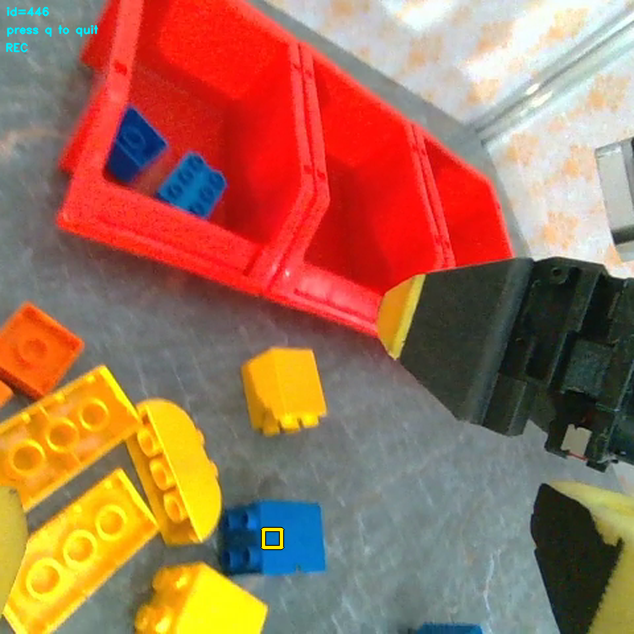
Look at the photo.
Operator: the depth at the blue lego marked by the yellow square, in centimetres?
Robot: Its depth is about 24.0 cm.
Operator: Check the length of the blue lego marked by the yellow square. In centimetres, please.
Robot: I'd put the blue lego marked by the yellow square at 5.3 cm.
